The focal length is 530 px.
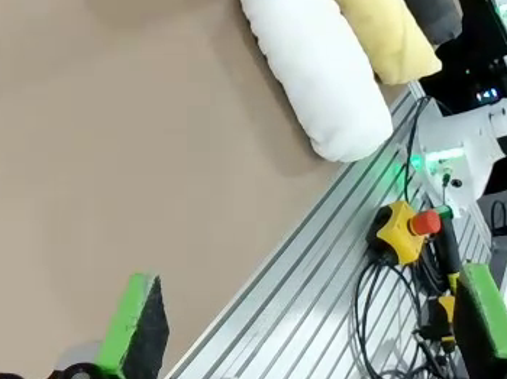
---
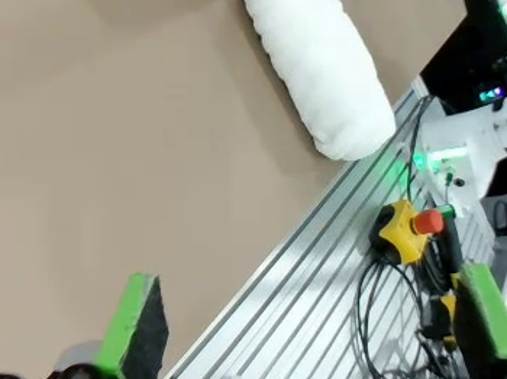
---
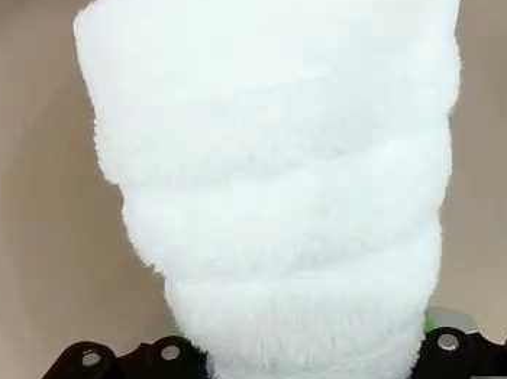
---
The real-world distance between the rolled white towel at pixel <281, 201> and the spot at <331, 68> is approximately 23 millimetres.
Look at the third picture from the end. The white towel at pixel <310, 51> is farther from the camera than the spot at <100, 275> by 133 millimetres.
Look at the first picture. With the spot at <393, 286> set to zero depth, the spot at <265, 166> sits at -360 millimetres.
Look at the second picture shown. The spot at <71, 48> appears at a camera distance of 352 millimetres.
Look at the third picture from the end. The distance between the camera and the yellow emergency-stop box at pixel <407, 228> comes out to 803 millimetres.
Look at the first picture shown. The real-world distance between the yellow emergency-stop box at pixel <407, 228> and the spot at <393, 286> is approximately 104 millimetres.
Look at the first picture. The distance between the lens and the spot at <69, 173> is 337 millimetres.
